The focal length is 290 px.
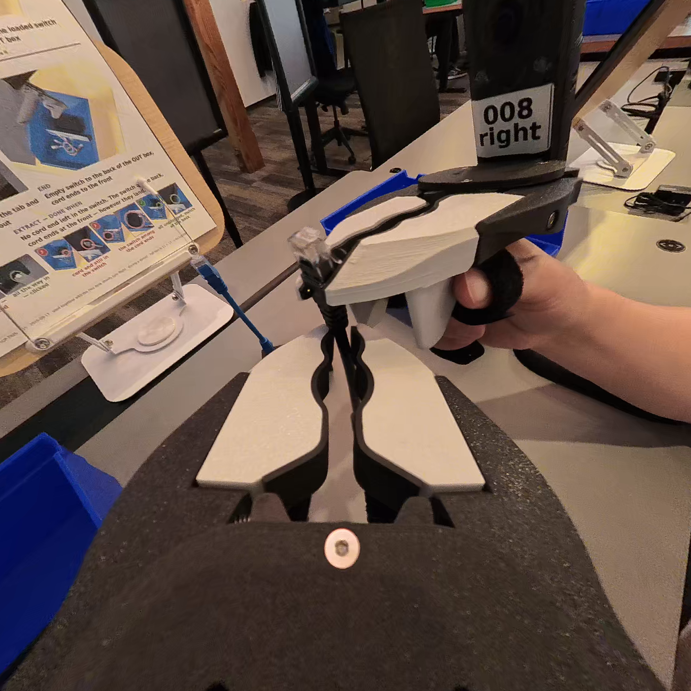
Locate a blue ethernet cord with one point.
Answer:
(228,299)

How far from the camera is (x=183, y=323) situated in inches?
19.70

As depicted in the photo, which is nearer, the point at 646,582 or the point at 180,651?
the point at 180,651

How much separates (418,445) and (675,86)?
1598 millimetres

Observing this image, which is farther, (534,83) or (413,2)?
(413,2)

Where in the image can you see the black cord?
(347,374)

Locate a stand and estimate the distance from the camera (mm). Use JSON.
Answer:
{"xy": [93, 187], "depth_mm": 323}

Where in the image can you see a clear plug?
(307, 245)

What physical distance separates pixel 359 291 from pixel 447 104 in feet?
14.34

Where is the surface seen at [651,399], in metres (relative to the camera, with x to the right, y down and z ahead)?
(0.270, 0.047, 0.255)

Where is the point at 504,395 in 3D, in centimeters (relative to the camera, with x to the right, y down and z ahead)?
(19.0, 6.0, 34.8)

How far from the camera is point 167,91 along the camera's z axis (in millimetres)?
705

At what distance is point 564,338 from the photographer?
22.6 cm

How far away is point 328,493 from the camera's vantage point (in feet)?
1.01

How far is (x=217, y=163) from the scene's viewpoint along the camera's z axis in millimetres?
3185

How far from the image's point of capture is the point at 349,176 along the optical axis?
802 millimetres

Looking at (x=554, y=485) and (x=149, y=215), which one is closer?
(x=554, y=485)

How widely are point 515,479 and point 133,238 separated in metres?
0.44

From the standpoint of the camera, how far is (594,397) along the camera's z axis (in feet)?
1.07

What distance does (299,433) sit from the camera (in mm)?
75

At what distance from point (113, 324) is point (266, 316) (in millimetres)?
1738
